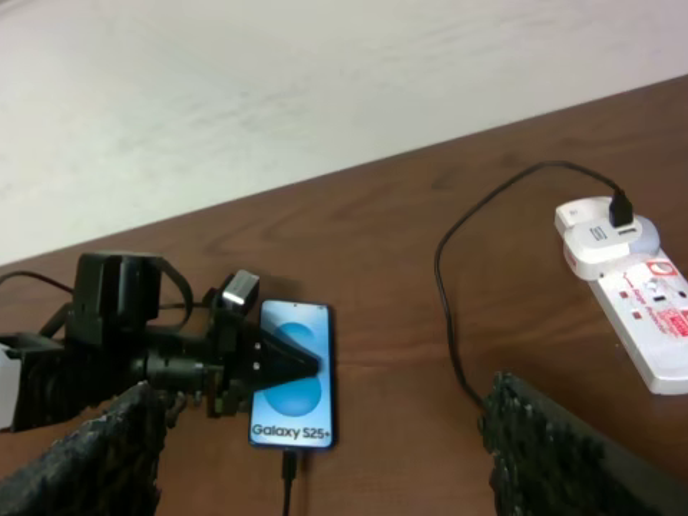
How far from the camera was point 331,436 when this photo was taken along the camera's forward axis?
416 millimetres

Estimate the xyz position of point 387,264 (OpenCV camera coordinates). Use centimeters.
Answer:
(5.0, 0.8, 55.1)

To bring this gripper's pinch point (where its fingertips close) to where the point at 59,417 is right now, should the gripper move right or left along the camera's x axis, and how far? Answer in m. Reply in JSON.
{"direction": "left", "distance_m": 0.199}

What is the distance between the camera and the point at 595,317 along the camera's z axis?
0.429m

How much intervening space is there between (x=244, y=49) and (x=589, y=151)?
439mm

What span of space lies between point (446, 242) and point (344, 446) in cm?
25.5

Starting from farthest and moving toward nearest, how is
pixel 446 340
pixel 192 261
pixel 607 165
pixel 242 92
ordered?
1. pixel 192 261
2. pixel 242 92
3. pixel 607 165
4. pixel 446 340

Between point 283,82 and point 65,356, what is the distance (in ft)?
1.387

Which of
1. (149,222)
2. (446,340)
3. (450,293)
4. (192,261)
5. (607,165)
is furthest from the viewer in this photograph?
(149,222)

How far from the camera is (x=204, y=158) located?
2.201 ft

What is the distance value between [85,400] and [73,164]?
46.4 centimetres

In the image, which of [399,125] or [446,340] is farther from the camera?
[399,125]

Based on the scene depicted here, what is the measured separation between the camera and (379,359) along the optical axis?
1.535 ft

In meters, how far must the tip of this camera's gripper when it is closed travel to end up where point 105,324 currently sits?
0.334

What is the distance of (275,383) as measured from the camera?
16.79 inches

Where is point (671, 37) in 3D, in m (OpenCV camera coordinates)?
(0.392, -0.265, 0.581)

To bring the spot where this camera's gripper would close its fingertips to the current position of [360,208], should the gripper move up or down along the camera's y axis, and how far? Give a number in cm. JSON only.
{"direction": "up", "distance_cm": 10.2}

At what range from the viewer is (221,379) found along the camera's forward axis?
390mm

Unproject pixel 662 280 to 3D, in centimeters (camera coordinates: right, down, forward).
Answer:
(26.9, 1.9, 40.9)

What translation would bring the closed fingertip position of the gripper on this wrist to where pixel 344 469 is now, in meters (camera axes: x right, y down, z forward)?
(0.007, 0.148, 0.306)

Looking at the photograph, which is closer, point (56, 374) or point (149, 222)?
point (56, 374)

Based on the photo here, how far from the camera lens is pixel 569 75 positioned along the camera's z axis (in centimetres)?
60.7

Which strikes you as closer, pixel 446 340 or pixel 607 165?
pixel 446 340

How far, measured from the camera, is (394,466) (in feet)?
1.281

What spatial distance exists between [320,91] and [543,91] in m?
0.291

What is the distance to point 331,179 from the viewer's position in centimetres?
70.7

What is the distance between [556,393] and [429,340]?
0.120 meters
